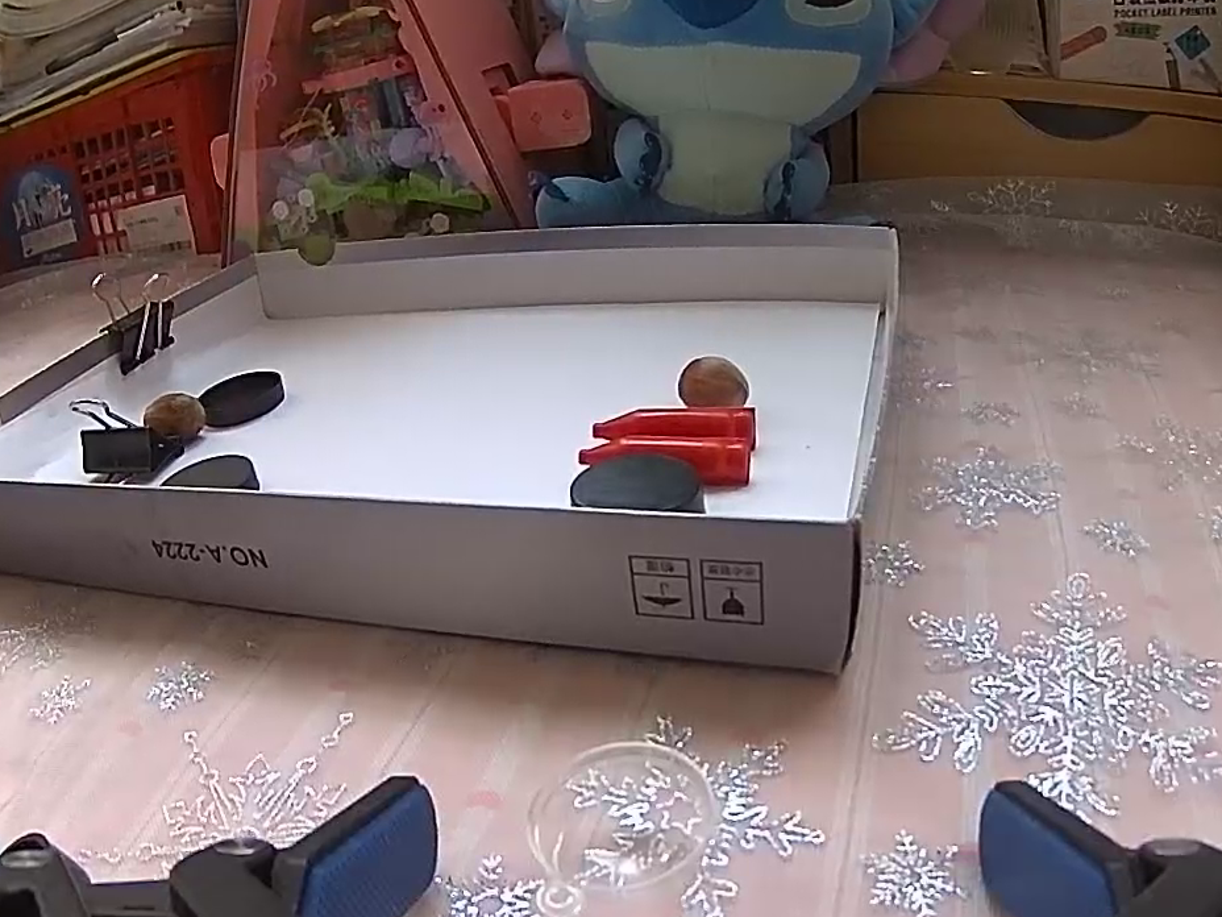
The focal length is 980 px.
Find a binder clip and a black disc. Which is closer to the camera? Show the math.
Binder clip: at (138, 332), depth ≈ 35.0 cm
Black disc: at (630, 481), depth ≈ 24.8 cm
Compare the depths: 24.8 < 35.0
Closer to the camera: black disc
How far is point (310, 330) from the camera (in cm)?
40.3
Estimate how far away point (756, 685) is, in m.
0.199
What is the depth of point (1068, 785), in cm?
16.9
